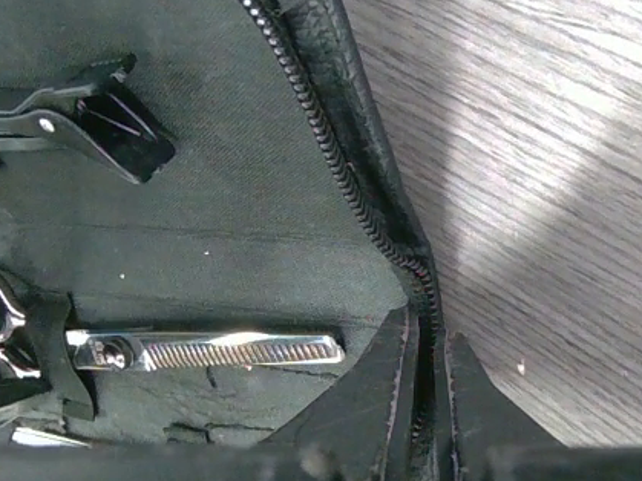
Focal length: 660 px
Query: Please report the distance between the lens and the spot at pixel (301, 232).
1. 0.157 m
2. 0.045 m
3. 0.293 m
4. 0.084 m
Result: 1
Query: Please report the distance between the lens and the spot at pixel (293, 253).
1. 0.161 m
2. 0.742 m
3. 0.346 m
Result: 1
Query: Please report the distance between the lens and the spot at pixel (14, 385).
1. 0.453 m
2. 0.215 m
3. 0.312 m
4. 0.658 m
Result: 2
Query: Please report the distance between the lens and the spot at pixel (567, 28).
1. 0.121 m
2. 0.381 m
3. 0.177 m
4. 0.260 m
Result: 1
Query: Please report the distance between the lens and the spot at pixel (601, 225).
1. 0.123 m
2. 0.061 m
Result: 1
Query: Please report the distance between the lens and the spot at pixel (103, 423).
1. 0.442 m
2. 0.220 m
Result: 2
